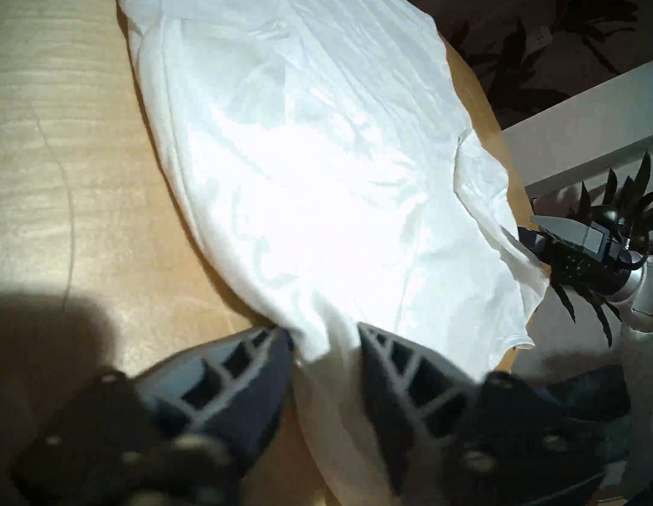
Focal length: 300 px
1. depth from camera for the point at 108,215
Give it in cm. Digits only.
7.9
2. What depth does the camera see the point at 559,114 at, in cm? Digits only.
82.5
3. From the camera, how far is the point at 574,111, in cm? Digits only.
79.2
4. the depth at the point at 565,301, in cm? Digits only.
102.6
5. Checking: how far is the point at 371,159 from my camera right now, in cm? Digits only.
19.1
6. If I'm looking through this camera, how far away is the point at 263,473, in cm? Digits only.
9.5
